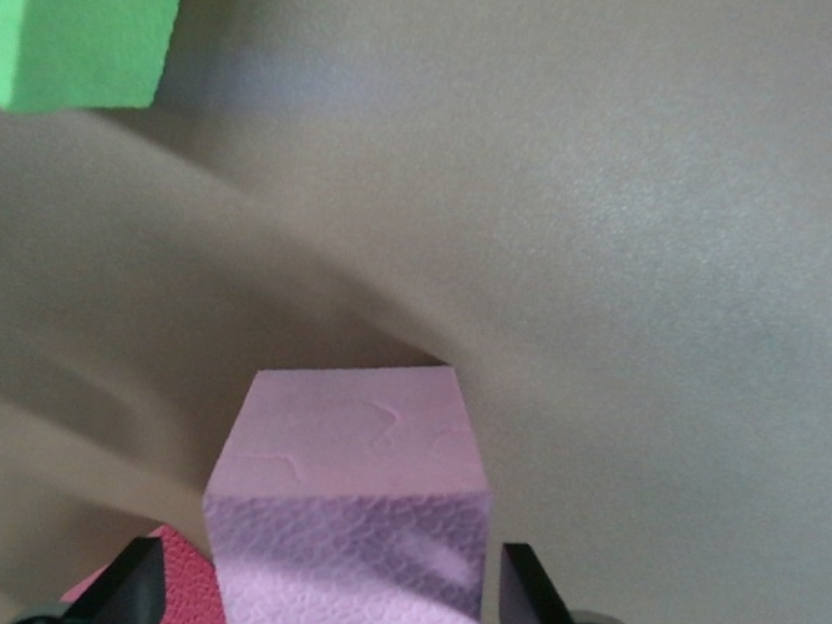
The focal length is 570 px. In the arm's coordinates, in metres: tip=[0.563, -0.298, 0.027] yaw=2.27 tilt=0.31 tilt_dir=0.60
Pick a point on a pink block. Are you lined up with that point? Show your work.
Pink block: pixel (345, 500)
Spot straight below the gripper: (333, 572)
Offset right in the image: about 0.007 m
Offset up in the image: about 0.049 m
Image right, in the arm's axes = (cos(yaw), sin(yaw)) = (cos(2.27), sin(2.27)) = (-0.644, 0.765)
Image up, in the arm's axes = (-sin(yaw), cos(yaw)) = (-0.765, -0.644)
Move = offset right * image right + offset up * image up = 0.007 * (-0.644, 0.765) + 0.049 * (-0.765, -0.644) = (-0.042, -0.026) m
New position = tip + move = (0.563, -0.298) + (-0.042, -0.026) = (0.521, -0.324) m
Length of the move = sqrt((-0.042)^2 + (-0.026)^2) = 0.049 m
Lined up (within 0.02 m)? 0.049 >= 0.02, so no
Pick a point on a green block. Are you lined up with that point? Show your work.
Green block: pixel (25, 53)
Spot straight below the gripper: (333, 572)
Offset right in the image: about -0.041 m
Offset up in the image: about 0.132 m
Image right, in the arm's axes = (cos(yaw), sin(yaw)) = (cos(2.27), sin(2.27)) = (-0.644, 0.765)
Image up, in the arm's axes = (-sin(yaw), cos(yaw)) = (-0.765, -0.644)
Move = offset right * image right + offset up * image up = -0.041 * (-0.644, 0.765) + 0.132 * (-0.765, -0.644) = (-0.075, -0.116) m
New position = tip + move = (0.563, -0.298) + (-0.075, -0.116) = (0.488, -0.414) m
Length of the move = sqrt((-0.075)^2 + (-0.116)^2) = 0.138 m
Lined up (within 0.02 m)? 0.138 >= 0.02, so no
